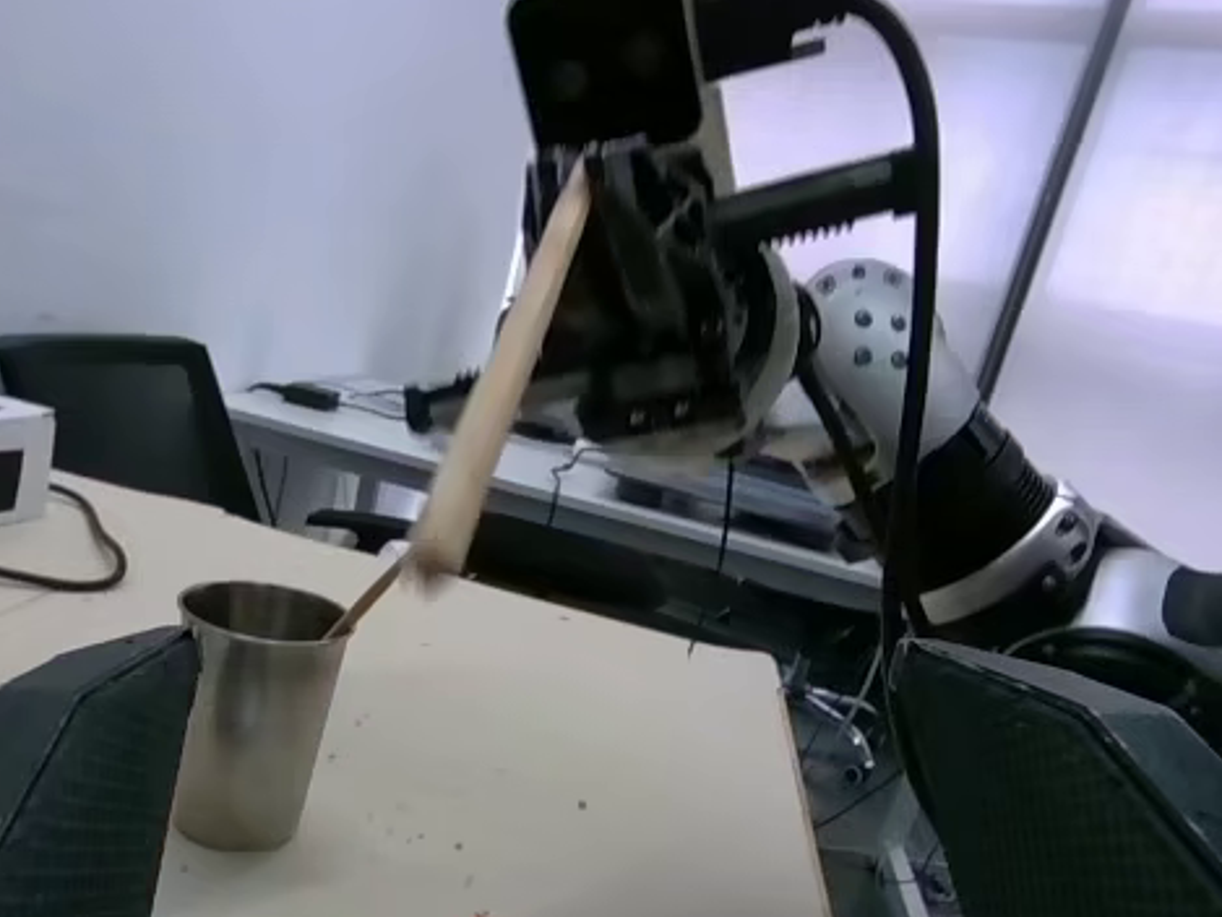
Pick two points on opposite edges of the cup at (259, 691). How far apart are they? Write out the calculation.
Actual size ≈ 9.6 cm
Edge pixels: (254, 848), (264, 585)
Apparent size = √((264 − 254)² + (848 − 585)²) = 263 px
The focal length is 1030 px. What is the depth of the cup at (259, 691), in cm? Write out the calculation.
Distance from the camera = focal length × actual size / apparent size = 1030 × 9.6 / 263 = 37.6 cm
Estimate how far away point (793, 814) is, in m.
0.50
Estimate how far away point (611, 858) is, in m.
0.42
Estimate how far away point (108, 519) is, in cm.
71.7
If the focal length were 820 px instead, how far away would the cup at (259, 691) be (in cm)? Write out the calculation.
Distance from the camera = focal length × actual size / apparent size = 820 × 9.6 / 263 = 29.9 cm
